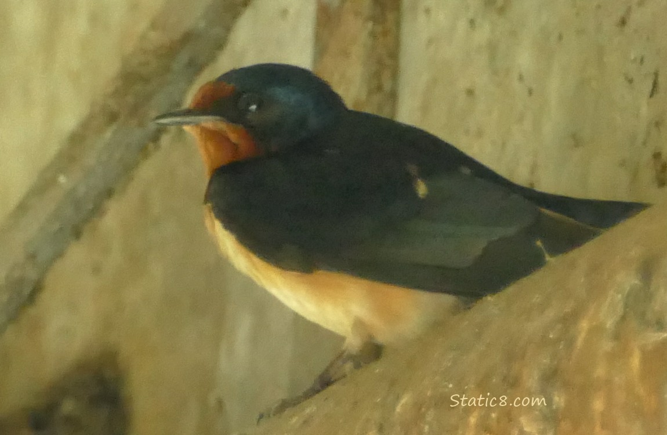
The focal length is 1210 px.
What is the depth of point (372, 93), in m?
0.417
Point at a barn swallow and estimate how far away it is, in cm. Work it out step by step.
Position in the image: (365, 207)
Edge pixels: (159, 120), (542, 264)
Size in the image = sqrt((542 - 159)**2 + (264 - 120)**2) = 409 px
Physical size ~ 10.2 cm
Distance from the camera = focal length * physical size / size in the image = 1210 * 10.2 / 409 = 30.2 cm
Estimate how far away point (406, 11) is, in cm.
41.5
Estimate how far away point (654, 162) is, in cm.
32.5
